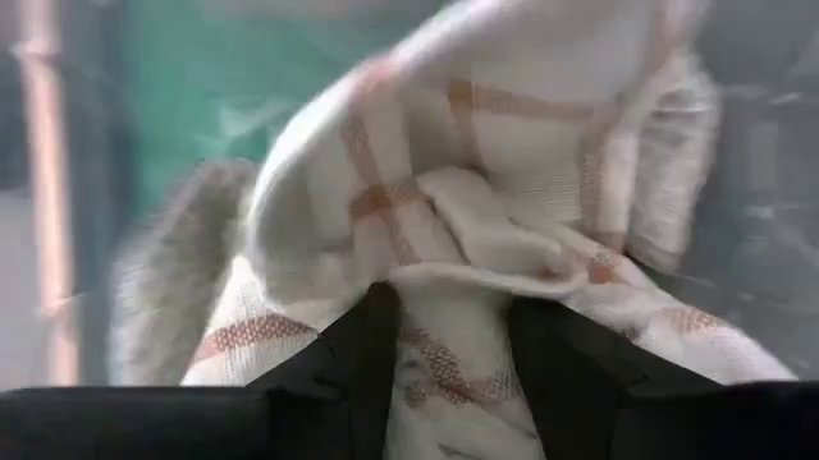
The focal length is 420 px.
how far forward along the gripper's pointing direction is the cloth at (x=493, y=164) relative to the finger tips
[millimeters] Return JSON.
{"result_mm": 14}
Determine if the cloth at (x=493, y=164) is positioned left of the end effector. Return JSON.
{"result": false}
